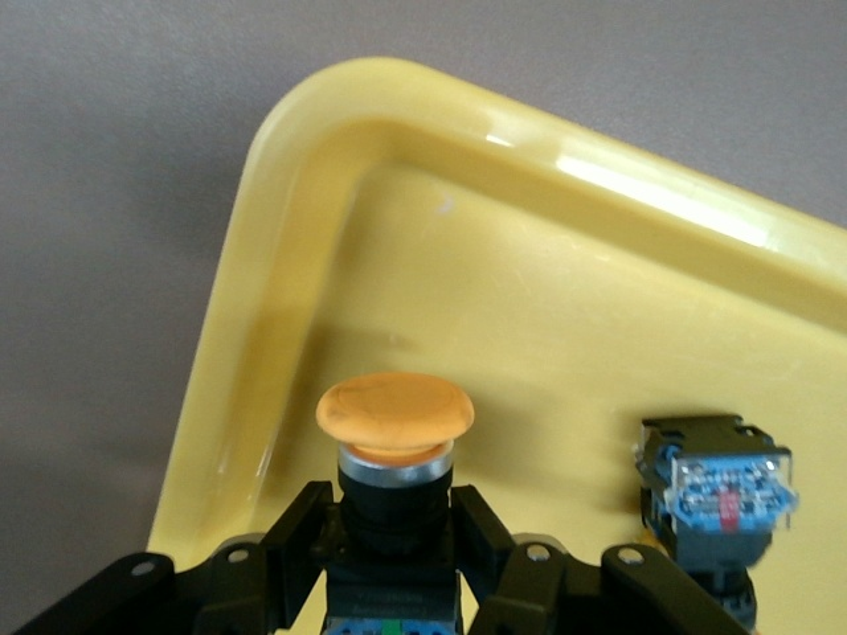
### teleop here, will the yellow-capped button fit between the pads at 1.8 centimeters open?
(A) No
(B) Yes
A

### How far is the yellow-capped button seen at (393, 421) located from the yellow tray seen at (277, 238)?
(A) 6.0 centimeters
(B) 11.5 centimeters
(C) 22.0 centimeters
A

